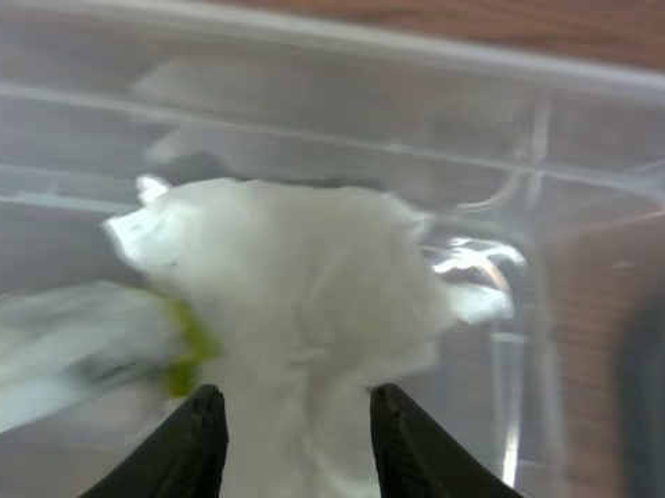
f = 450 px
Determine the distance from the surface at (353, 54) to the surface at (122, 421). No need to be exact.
20cm
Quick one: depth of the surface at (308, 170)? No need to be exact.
20cm
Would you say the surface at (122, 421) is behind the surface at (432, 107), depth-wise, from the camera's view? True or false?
False
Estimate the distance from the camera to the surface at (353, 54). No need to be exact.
23cm
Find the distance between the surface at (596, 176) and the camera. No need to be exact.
23cm
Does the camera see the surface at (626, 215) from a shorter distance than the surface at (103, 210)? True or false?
False
